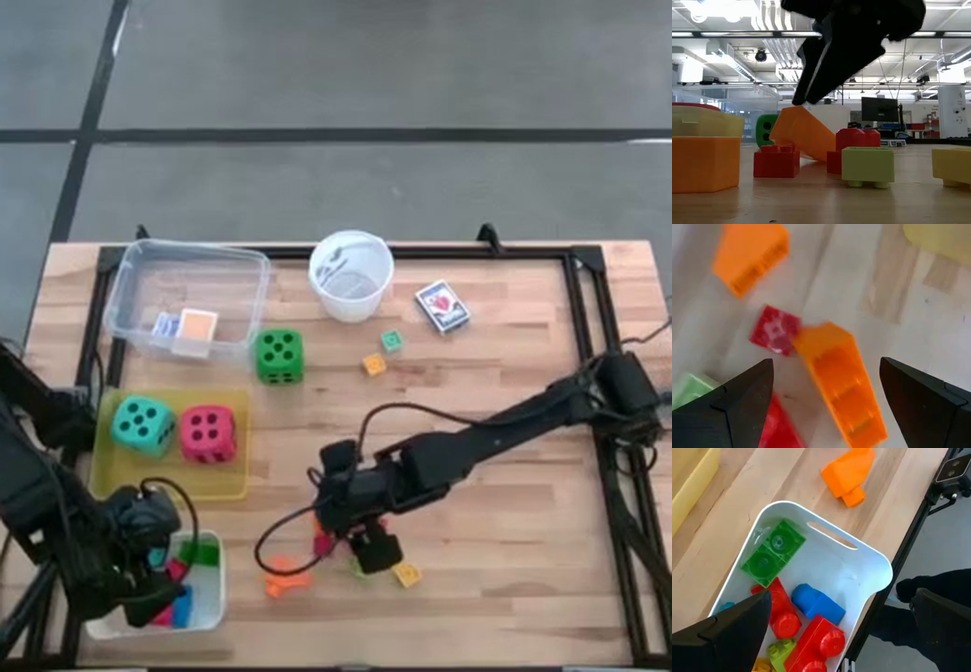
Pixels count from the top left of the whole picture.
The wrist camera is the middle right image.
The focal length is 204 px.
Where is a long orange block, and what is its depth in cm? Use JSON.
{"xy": [841, 382], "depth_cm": 12.6}
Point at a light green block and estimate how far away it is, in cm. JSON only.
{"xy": [692, 392], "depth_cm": 13.9}
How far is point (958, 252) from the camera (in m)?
0.184
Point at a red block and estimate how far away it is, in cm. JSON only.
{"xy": [776, 329], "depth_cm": 15.4}
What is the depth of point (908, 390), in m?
0.080
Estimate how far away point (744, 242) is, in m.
0.149
